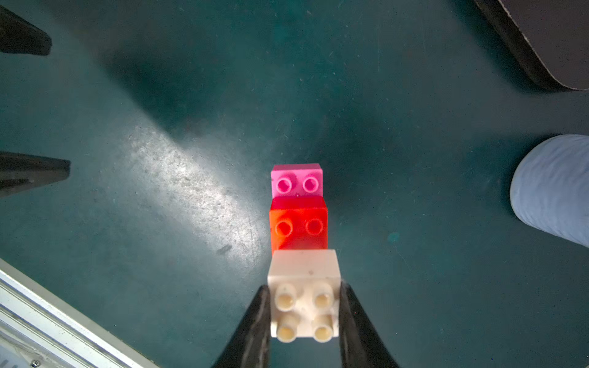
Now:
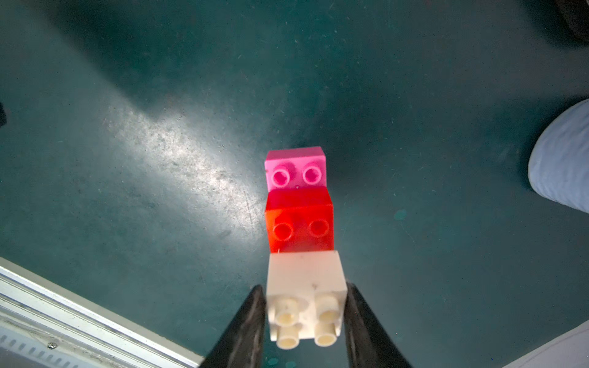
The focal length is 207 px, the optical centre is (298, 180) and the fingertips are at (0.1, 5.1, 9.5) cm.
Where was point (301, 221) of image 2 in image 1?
[300, 220]
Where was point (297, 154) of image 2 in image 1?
[299, 167]
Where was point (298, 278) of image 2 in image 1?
[297, 266]
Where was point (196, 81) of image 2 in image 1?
[214, 108]
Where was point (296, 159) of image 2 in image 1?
[298, 171]
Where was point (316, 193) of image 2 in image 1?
[313, 199]
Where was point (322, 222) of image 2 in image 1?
[317, 221]
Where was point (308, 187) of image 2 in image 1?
[307, 195]
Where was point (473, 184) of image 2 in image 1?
[460, 209]
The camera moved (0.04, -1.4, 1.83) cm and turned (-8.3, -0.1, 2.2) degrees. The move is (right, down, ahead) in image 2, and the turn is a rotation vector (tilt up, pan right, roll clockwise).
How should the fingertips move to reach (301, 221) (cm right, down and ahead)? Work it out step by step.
In image 1: (300, 220)
Lens distortion: small
Corrected for the turn = (300, 220) rotated by (8.3, 0.1, -2.2) degrees = (301, 189)
Shift in y = 189 - 221 = -32 px
Pixels from centre = 189 - 180 = 9 px
Depth = (focal length × move down - pixels from centre × move ahead) / shift = (207 × (-1.4) - 9 × 1.83) / (-32) = (-289.8 - 16.47) / (-32) = -306.27 / (-32) = 9.6 cm
Right of the camera = (x - centre x) × depth / focal length = (301 - 298) × 9.6 / 207 = 0.1 cm
Down from the camera = (y - centre y) × depth / focal length = (221 - 180) × 9.6 / 207 = 1.9 cm
Offset = (right, down, depth) - fingertips = (0.1, 1.9, 9.6) - (0.1, 5.1, 9.5) = (0.0, -3.2, 0.1) cm
Is that point where the fingertips would close? no
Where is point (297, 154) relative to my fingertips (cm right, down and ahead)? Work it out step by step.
In image 1: (299, 167)
Lens distortion: small
Corrected for the turn = (299, 167) rotated by (8.3, 0.1, -2.2) degrees = (298, 136)
Shift in y = 136 - 154 = -18 px
Pixels from centre = 136 - 180 = -44 px
Depth = (focal length × move down - pixels from centre × move ahead) / shift = (207 × (-1.4) - (-44) × 1.83) / (-18) = (-289.8 - (-80.52)) / (-18) = -209.28 / (-18) = 11.6 cm
Right of the camera = (x - centre x) × depth / focal length = (297 - 298) × 11.6 / 207 = -0.1 cm
Down from the camera = (y - centre y) × depth / focal length = (154 - 180) × 11.6 / 207 = -1.5 cm
Offset = (right, down, depth) - fingertips = (-0.1, -1.5, 11.6) - (0.1, 5.1, 9.5) = (-0.2, -6.6, 2.1) cm
Is that point where the fingertips would close? no
